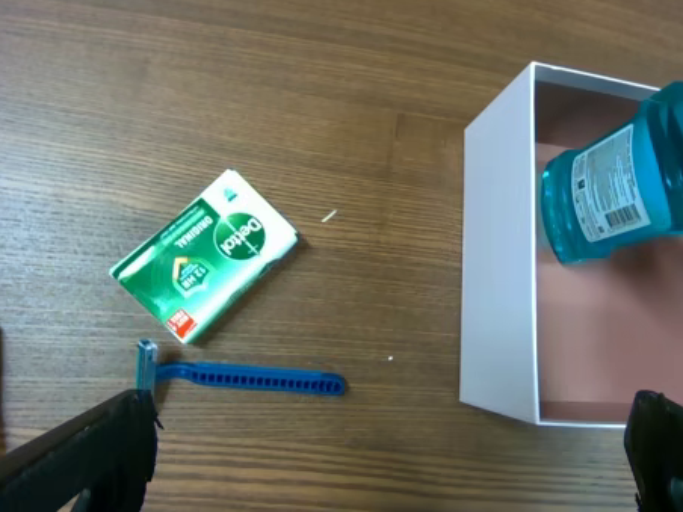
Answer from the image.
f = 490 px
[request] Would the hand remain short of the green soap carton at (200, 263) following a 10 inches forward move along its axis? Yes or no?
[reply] No.
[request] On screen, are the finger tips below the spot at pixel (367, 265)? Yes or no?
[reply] Yes.
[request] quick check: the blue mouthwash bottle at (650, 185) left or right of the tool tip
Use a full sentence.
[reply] Aligning the TCP with the blue mouthwash bottle requires a shift to the right.
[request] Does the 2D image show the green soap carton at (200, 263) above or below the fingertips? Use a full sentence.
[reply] In the 2D image, the green soap carton at (200, 263) is above the fingertips.
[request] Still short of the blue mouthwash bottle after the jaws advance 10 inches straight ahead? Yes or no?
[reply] No.
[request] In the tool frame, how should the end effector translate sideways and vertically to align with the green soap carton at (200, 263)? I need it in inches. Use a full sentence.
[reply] It's 4.1 inches left and 2.2 inches down in the gripper's frame.
